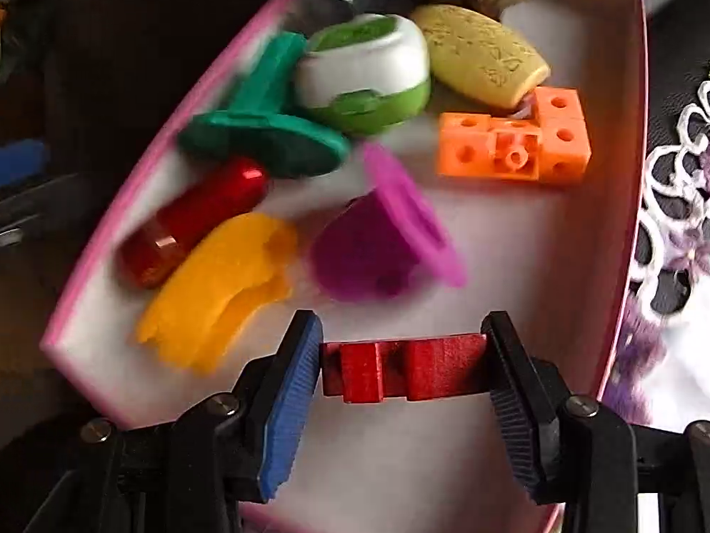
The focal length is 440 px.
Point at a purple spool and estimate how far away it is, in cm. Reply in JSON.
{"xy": [388, 236], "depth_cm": 12.7}
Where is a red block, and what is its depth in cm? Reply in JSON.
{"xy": [406, 369], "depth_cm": 10.3}
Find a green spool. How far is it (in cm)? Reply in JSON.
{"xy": [267, 122], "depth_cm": 15.4}
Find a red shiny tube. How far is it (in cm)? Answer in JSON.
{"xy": [192, 222], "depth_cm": 15.4}
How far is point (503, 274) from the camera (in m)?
0.161
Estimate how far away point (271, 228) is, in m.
0.155
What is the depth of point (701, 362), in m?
0.140
